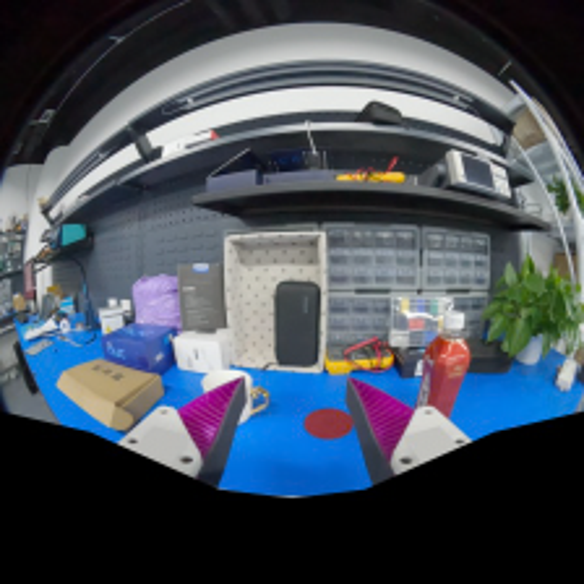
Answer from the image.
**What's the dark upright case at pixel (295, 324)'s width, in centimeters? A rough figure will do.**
Just about 11 cm.

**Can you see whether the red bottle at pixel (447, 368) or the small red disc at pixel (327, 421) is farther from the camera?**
Probably the small red disc.

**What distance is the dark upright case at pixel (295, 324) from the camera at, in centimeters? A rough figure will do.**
55 cm.

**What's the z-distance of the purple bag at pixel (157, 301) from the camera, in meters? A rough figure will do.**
Estimated at 0.62 m.

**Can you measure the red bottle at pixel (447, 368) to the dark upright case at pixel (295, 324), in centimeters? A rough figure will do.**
Close to 38 cm.

